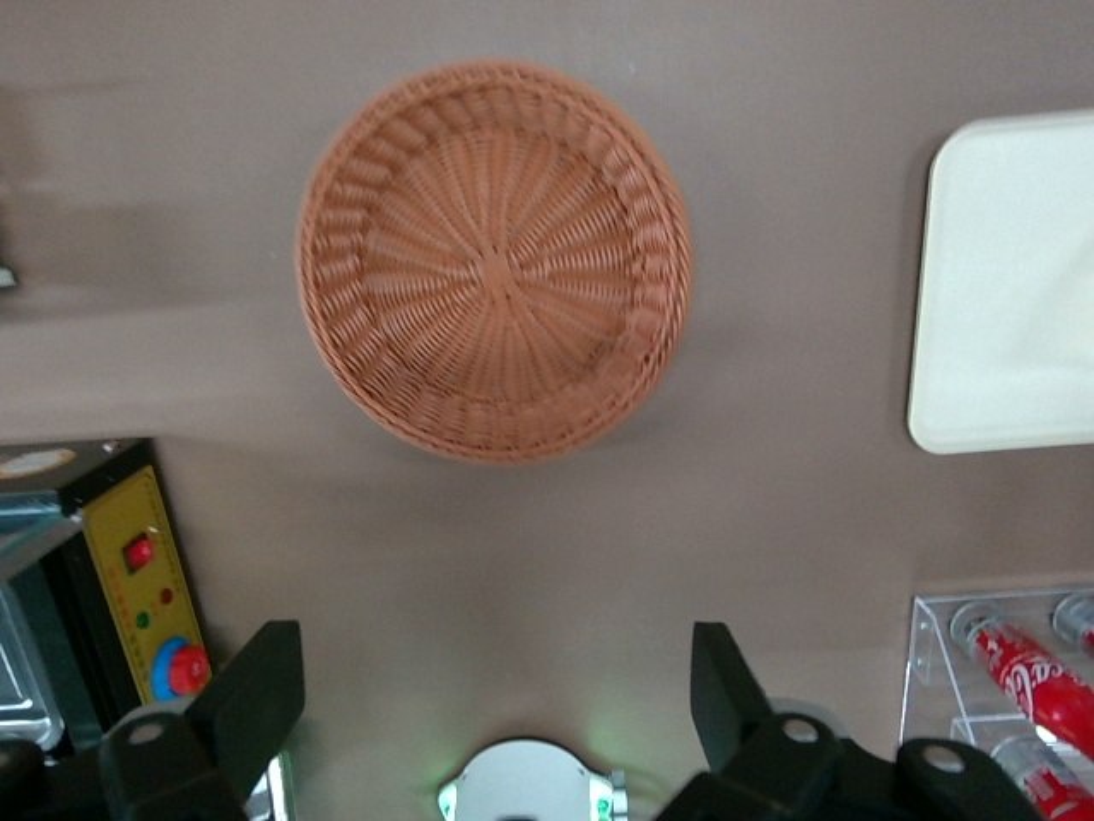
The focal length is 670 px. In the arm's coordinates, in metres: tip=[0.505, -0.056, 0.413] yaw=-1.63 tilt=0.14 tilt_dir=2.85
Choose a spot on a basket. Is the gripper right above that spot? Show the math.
Basket: pixel (496, 247)
Going straight down, the gripper lands at: (548, 337)
Offset right in the picture ≈ -0.040 m
Offset up in the picture ≈ 0.074 m
Picture right, in the arm's axes = (cos(yaw), sin(yaw)) = (cos(-1.63), sin(-1.63)) = (-0.059, -0.998)
Picture up, in the arm's axes = (-sin(yaw), cos(yaw)) = (0.998, -0.059)
Move = offset right · picture right + offset up · picture up = -0.040 · (-0.059, -0.998) + 0.074 · (0.998, -0.059) = (0.076, 0.036) m
Target = tip + move = (0.505, -0.056) + (0.076, 0.036) = (0.581, -0.020) m
Distance to move = √(0.076² + 0.036²) = 0.084 m
Lined up (within 0.02 m)? 0.084 ≥ 0.02, so no
